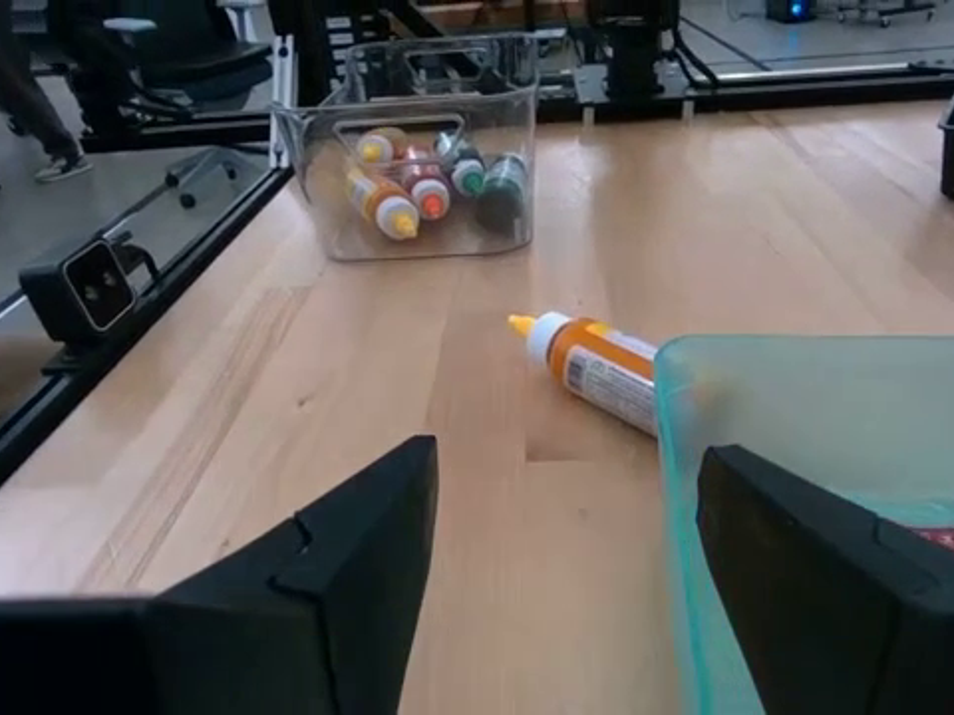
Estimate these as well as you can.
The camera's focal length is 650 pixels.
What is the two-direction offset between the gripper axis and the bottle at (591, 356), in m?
0.025 meters to the right and 0.049 meters down.
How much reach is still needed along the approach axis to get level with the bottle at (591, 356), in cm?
17.7 centimeters.
